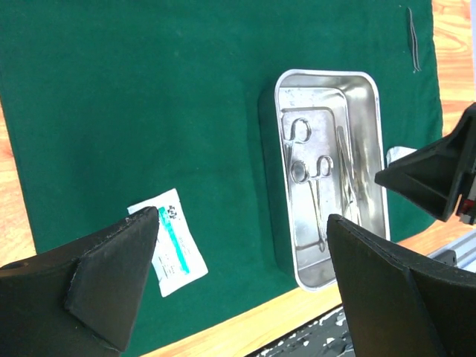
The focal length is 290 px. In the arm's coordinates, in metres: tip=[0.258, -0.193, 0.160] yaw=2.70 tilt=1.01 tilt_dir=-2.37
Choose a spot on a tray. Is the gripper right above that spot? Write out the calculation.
Tray: pixel (320, 115)
Where the gripper would land: (167, 204)
Error right in the picture ≈ 0.191 m
Error up in the picture ≈ 0.113 m
Picture right, in the arm's axes = (cos(yaw), sin(yaw)) = (cos(2.70), sin(2.70)) = (-0.904, 0.427)
Picture up, in the arm's axes = (-sin(yaw), cos(yaw)) = (-0.427, -0.904)
Move = error right × picture right + error up × picture up = 0.191 × (-0.904, 0.427) + 0.113 × (-0.427, -0.904) = (-0.221, -0.021) m
Goal = tip + move = (0.258, -0.193) + (-0.221, -0.021) = (0.037, -0.214) m
Length of the move = √((-0.221)² + (-0.021)²) = 0.222 m
Lined up (within 0.02 m)? 0.222 ≥ 0.02, so no
